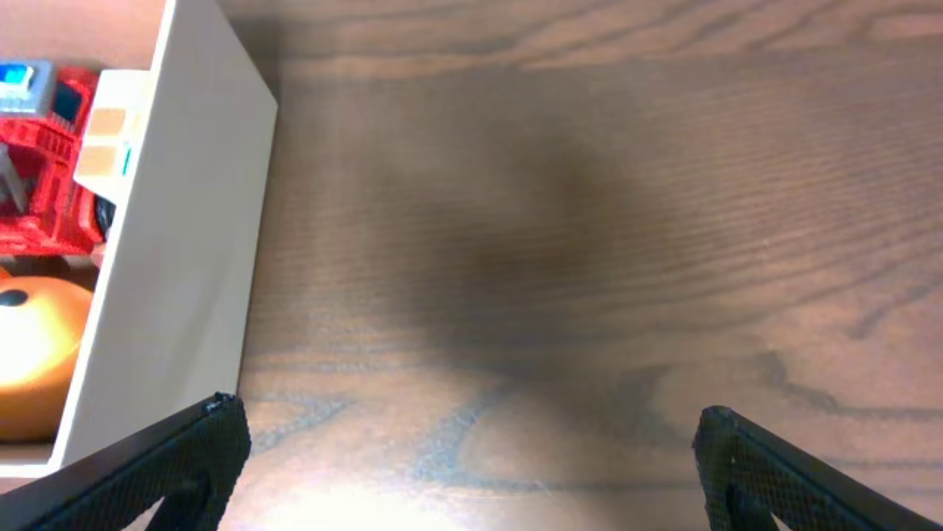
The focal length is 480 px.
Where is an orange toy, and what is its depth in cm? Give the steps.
Position in the image: (44, 303)
Opposite edges: (45, 278), (45, 437)
Size in pixels = 437 - 278 = 159 px
True size: about 6.2 cm
Depth = focal length * true size / size in pixels = 480 * 6.2 / 159 = 18.7 cm
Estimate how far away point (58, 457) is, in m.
0.125
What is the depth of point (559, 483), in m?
0.222
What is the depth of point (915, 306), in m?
0.247
